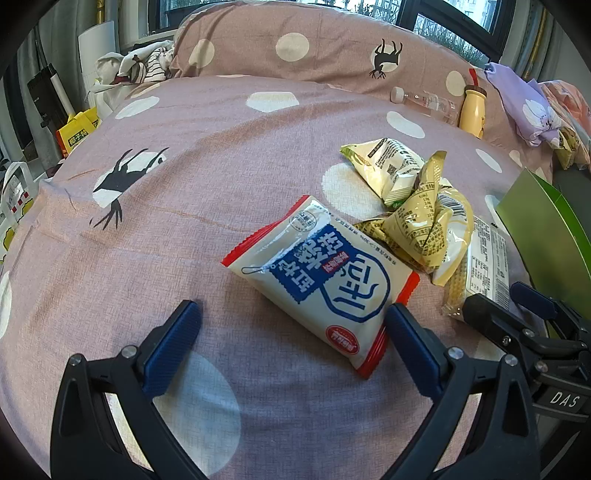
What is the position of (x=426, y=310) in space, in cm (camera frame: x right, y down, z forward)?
(8.0, 4.2, 11.8)

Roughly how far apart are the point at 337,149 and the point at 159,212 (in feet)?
0.539

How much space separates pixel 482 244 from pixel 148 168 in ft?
0.915

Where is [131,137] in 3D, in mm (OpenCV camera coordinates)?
(-181, -114, 180)

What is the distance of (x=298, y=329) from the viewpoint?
106 millimetres

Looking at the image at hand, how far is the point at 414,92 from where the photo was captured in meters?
0.372

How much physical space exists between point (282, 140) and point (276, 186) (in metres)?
0.066

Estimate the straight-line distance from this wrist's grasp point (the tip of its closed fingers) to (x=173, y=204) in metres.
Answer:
0.103

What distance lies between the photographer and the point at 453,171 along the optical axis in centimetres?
22.6

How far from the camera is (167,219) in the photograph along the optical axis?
13.1 cm

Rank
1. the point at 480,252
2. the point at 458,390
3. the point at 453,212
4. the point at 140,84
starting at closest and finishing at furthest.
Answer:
the point at 458,390
the point at 453,212
the point at 480,252
the point at 140,84

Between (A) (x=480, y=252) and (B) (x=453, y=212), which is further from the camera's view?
(A) (x=480, y=252)

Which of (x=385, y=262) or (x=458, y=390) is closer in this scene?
(x=458, y=390)

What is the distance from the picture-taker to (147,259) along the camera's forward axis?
0.113m

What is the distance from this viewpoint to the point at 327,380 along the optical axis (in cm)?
9.2

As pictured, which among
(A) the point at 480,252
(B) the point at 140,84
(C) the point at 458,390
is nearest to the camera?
(C) the point at 458,390

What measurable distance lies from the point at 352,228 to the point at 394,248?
0.094ft

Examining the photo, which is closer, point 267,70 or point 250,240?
point 250,240

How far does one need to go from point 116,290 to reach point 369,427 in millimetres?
153

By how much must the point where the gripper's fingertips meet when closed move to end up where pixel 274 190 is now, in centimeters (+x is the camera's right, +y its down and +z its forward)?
(-1.5, -7.1, 2.8)

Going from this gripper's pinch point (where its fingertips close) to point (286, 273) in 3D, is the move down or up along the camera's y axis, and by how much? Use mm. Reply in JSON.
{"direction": "up", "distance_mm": 19}

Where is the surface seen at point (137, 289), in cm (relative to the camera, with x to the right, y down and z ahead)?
(-8.8, 2.7, 10.1)

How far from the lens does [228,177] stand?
160 mm

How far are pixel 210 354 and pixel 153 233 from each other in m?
0.083

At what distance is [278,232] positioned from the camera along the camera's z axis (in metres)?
0.126

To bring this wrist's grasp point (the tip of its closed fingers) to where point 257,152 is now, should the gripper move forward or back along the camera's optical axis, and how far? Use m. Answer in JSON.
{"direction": "forward", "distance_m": 0.052}

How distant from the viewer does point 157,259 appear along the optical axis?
11.4cm
